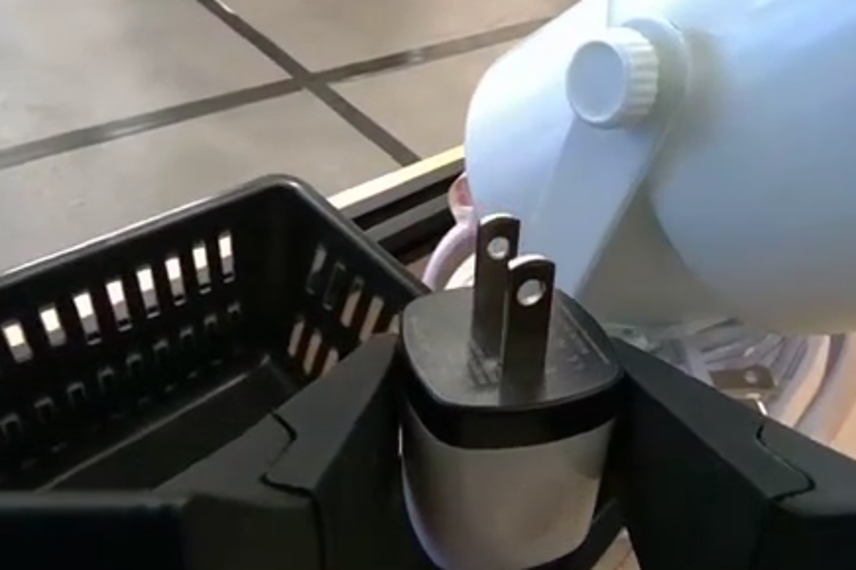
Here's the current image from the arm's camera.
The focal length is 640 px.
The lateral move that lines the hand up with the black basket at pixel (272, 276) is 5.6 cm to the left.
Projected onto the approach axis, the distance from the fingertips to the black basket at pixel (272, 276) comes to 6.8 cm.
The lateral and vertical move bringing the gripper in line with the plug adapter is 0.1 cm to the right and 1.1 cm up.
